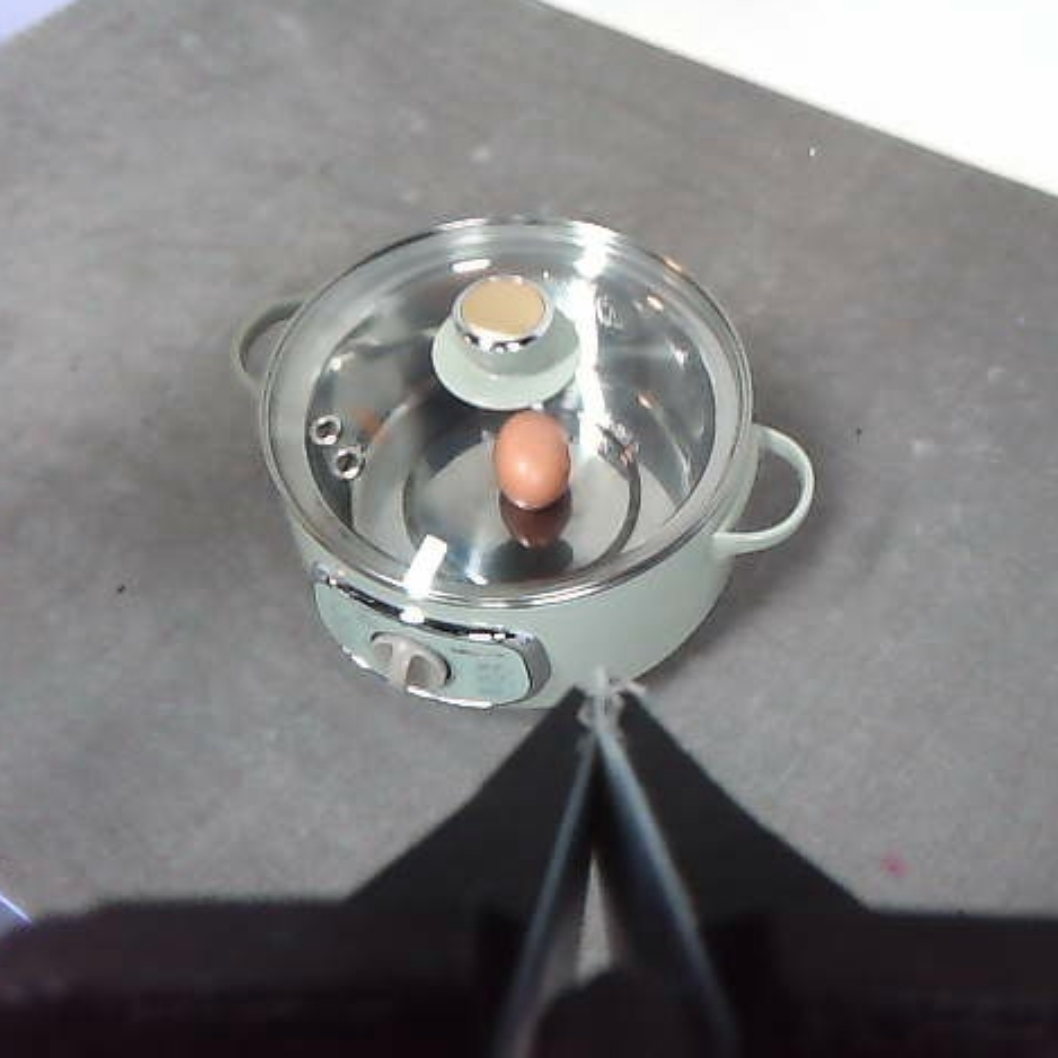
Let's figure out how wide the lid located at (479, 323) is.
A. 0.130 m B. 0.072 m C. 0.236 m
C
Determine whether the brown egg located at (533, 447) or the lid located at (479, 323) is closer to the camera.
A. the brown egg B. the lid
B
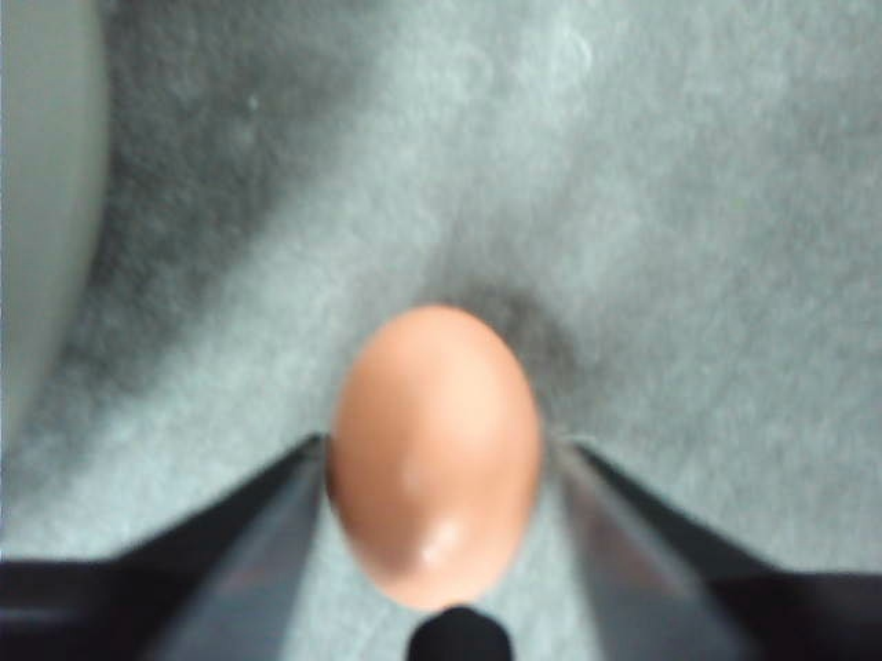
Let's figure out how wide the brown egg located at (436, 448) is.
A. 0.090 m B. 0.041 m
B
